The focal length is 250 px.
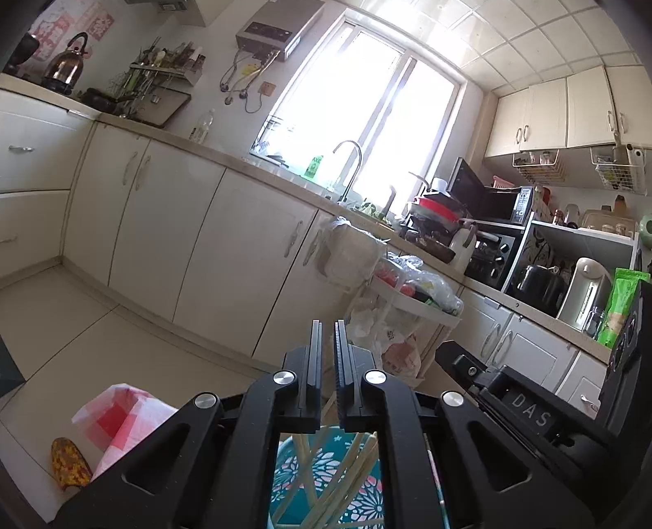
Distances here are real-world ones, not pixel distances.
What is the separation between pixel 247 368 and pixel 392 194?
45.28 inches

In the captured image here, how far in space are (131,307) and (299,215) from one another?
84.8 centimetres

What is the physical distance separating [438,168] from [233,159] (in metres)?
1.293

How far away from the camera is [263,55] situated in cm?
107.7

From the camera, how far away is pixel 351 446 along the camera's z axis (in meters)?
0.150

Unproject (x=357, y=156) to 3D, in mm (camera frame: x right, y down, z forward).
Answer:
(194, -659, 1430)

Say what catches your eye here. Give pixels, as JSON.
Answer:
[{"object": "teal flowered cup", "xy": [322, 484]}, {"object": "slipper", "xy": [69, 467]}]

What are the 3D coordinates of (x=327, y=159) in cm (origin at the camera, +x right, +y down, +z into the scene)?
(1.2, -62.9, 142.3)

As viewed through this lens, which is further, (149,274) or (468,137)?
(468,137)

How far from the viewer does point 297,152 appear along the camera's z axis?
139.7cm

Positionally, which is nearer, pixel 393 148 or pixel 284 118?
pixel 284 118

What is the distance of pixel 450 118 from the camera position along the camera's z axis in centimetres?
146.7

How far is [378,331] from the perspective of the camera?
2.544ft

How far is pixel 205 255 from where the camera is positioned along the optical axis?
0.862 metres

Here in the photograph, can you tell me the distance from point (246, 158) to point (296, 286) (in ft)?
2.719

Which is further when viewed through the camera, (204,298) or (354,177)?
(354,177)

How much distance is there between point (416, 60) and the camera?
4.496ft

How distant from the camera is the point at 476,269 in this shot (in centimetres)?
118.8
